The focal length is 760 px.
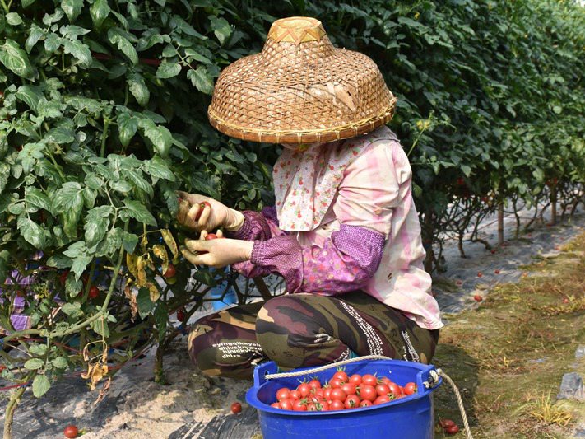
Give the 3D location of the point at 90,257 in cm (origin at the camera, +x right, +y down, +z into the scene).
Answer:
(-54, 10, 204)

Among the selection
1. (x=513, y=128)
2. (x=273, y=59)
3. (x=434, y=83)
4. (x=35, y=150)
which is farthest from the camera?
(x=513, y=128)

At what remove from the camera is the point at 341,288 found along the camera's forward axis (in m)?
2.42

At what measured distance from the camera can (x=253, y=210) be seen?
278cm

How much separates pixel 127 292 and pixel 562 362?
78.6 inches

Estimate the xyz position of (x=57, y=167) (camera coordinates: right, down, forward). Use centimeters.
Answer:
(-64, -14, 205)

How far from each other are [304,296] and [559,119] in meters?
4.02

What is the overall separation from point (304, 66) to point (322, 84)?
109 millimetres

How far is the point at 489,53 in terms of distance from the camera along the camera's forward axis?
15.6 feet

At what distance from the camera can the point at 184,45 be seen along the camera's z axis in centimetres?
237

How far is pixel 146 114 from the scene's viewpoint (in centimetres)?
230

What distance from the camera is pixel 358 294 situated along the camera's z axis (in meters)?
2.60

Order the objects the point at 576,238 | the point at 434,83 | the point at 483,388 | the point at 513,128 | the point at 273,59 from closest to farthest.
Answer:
the point at 273,59, the point at 483,388, the point at 434,83, the point at 513,128, the point at 576,238

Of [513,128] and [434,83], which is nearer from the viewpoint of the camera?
[434,83]

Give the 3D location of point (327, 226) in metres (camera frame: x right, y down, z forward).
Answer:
(0.12, 0.02, 2.55)

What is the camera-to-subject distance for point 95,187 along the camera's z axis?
2.00 m

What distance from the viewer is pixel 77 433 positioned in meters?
2.60

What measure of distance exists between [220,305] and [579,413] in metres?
1.89

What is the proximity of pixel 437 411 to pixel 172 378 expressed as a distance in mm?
1039

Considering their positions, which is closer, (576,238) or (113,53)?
(113,53)

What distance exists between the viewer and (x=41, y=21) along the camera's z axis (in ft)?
7.19

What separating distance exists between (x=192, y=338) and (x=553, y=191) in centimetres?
476

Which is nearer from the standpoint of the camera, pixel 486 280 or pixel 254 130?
pixel 254 130
